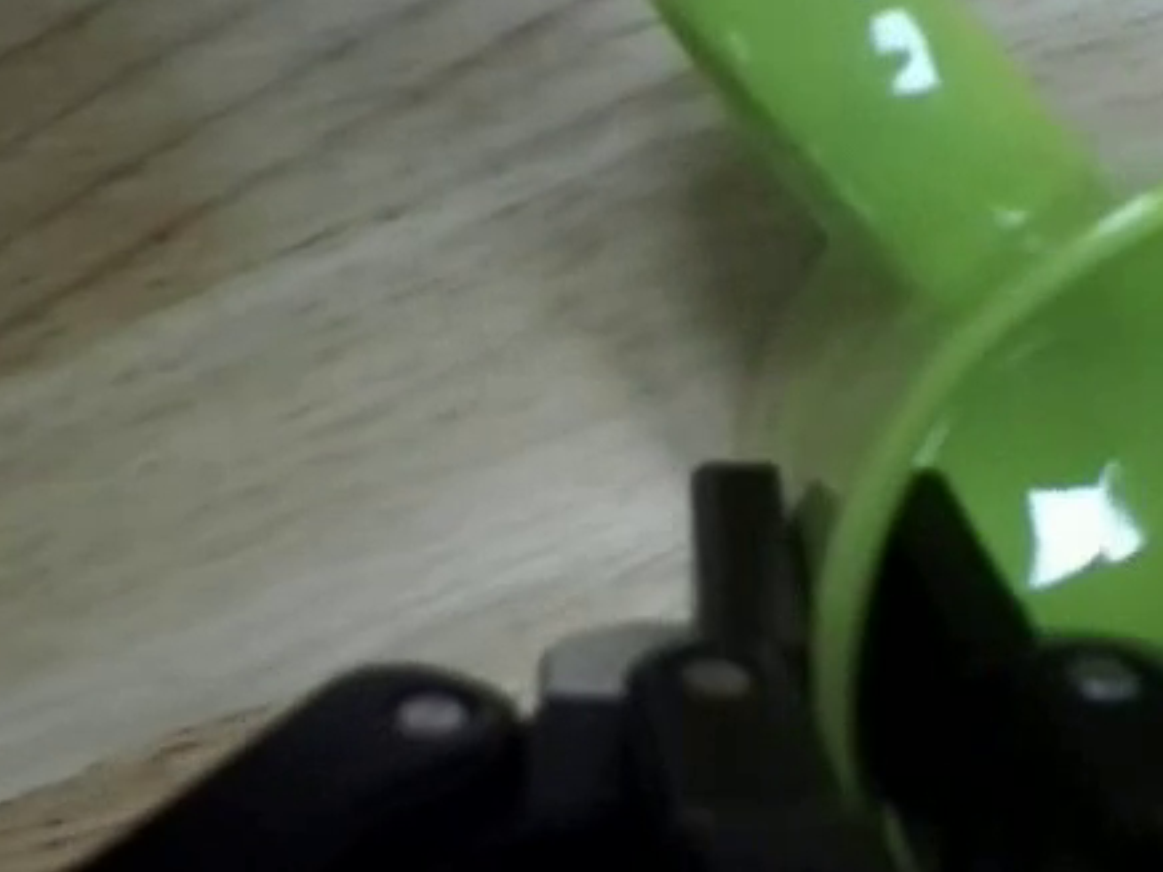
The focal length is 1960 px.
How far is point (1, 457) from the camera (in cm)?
25.2
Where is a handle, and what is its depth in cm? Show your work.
Pixel: (878, 97)
Opposite edges: (771, 165), (965, 5)
Size in pixels = sqrt((965 - 771)^2 + (165 - 5)^2) = 251 px
True size ≈ 2.2 cm
Depth = focal length * true size / size in pixels = 1960 * 2.2 / 251 = 17.2 cm
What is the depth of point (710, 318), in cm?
23.8
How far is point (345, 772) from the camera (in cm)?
11.6
